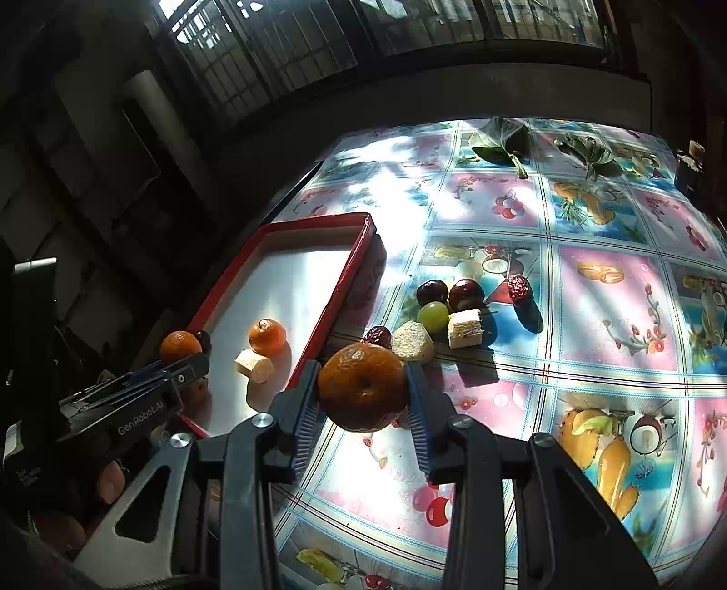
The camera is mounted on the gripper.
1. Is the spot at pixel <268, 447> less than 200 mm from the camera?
yes
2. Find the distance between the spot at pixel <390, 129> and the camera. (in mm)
535 mm
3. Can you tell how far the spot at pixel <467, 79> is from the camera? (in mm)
870 mm
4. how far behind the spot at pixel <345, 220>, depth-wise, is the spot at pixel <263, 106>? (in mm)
1089 mm
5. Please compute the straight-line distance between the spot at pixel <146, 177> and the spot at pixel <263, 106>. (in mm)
877 mm
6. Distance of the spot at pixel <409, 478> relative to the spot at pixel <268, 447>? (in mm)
128 mm
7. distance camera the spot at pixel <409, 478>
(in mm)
154 mm
